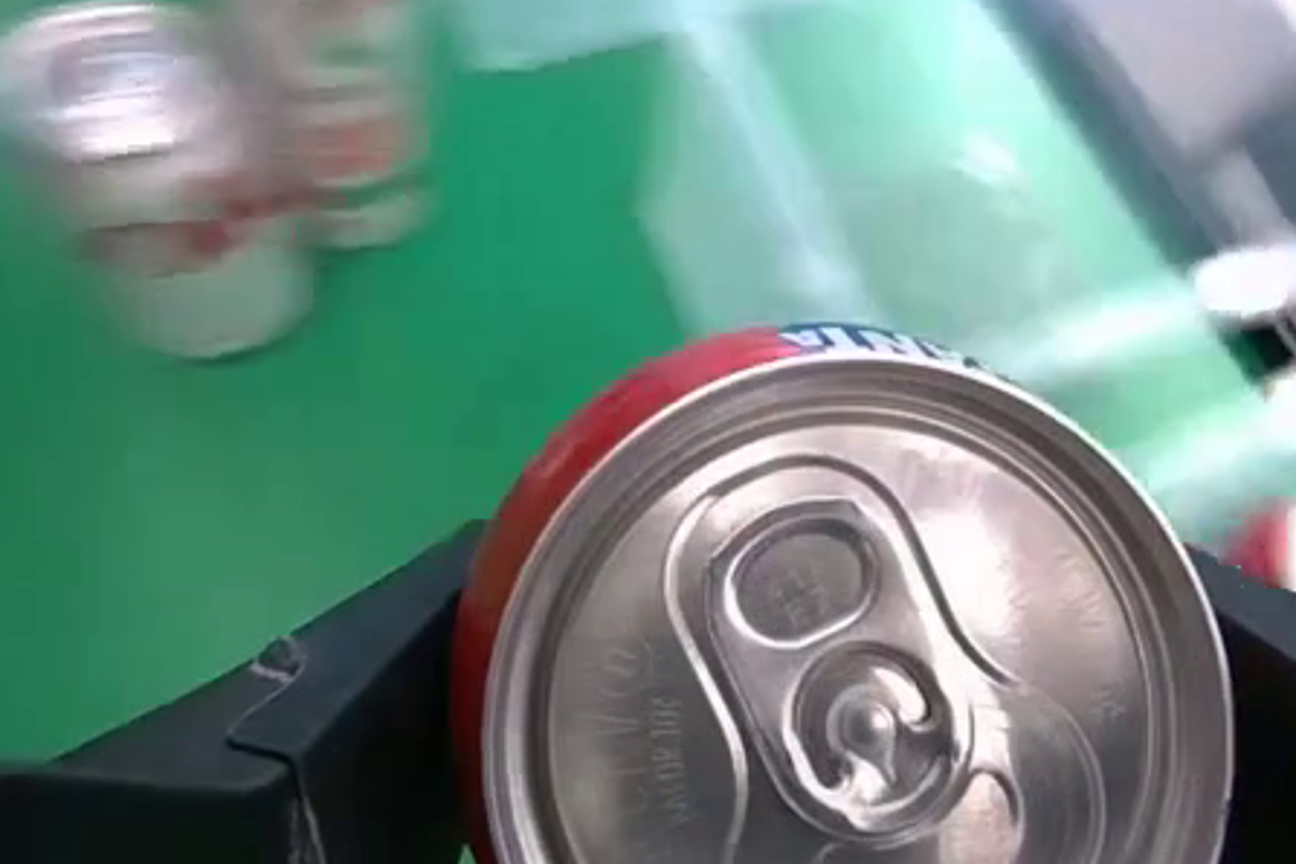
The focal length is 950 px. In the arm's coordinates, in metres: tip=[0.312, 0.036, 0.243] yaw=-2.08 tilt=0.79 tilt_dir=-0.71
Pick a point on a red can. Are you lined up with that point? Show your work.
Red can: at (850, 662)
Going straight down, the gripper lands at: (816, 576)
Offset right in the picture: about -0.007 m, after correcting for the viewing angle (in raw pixels, the point is right of the landing spot)
Offset up in the picture: about -0.014 m
Picture right, in the arm's axes = (cos(yaw), sin(yaw)) = (cos(-2.08), sin(-2.08)) = (-0.487, -0.873)
Picture up, in the arm's axes = (-sin(yaw), cos(yaw)) = (0.873, -0.487)
Move = offset right * picture right + offset up * picture up = -0.007 * (-0.487, -0.873) + (-0.014) * (0.873, -0.487) = (-0.009, 0.013) m
Target = tip + move = (0.312, 0.036) + (-0.009, 0.013) = (0.303, 0.049) m
Distance to move = sqrt((-0.009)^2 + 0.013^2) = 0.016 m
Lined up (within 0.02 m)? 0.016 < 0.02, so yes
